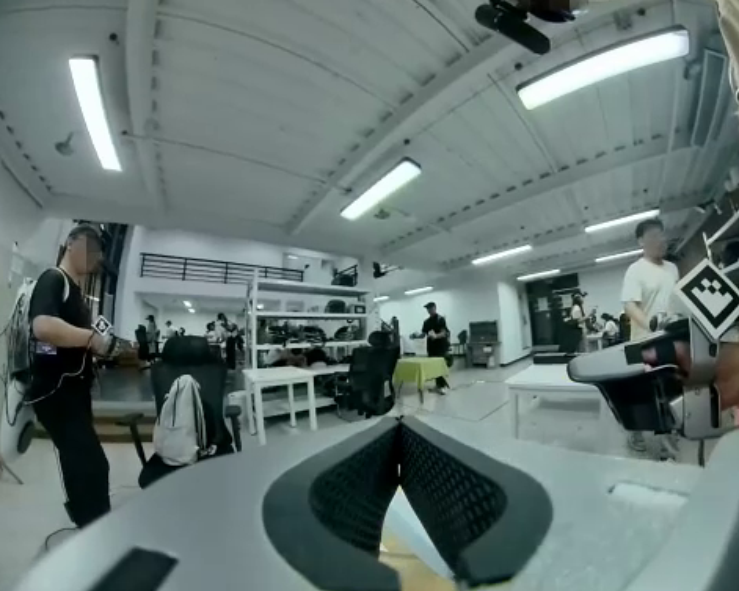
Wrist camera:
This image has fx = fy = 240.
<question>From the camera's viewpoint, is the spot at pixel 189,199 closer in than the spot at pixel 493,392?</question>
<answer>Yes</answer>
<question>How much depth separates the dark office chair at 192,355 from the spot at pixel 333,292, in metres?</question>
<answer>Roughly 2.52 meters</answer>
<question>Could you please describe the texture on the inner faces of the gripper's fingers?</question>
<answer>The inner faces have a dark, grid-like texture of many small openings.</answer>
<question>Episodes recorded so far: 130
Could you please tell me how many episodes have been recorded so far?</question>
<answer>So far, 130 episodes have been recorded.</answer>
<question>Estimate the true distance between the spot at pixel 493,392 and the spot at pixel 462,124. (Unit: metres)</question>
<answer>Roughly 3.86 meters</answer>
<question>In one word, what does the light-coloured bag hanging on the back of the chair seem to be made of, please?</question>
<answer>Fabric</answer>
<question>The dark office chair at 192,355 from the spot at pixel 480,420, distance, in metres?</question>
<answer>Roughly 2.94 meters</answer>
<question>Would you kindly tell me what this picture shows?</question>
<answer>A gripper's-eye view of a bright indoor workspace with people standing around, white tables, office chairs, metal-style shelving and long ceiling lights.</answer>
